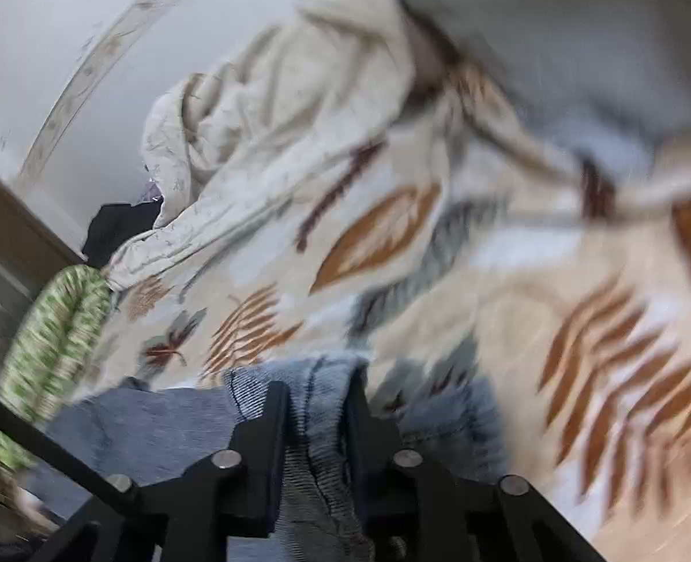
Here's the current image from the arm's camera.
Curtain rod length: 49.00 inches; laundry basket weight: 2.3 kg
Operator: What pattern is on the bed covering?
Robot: It has a pattern of leaves in brown, orange and grey.
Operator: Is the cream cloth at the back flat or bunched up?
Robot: The cream cloth is bunched up.
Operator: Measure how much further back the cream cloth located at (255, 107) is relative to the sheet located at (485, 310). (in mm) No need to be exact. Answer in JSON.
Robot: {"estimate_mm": 376}
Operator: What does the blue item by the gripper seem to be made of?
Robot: Denim fabric
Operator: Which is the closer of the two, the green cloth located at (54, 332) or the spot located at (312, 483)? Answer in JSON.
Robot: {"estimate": "spot located at (312, 483)"}
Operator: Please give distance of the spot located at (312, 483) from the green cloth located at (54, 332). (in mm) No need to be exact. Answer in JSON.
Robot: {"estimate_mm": 722}
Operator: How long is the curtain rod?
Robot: The curtain rod is 49.00 inches long.
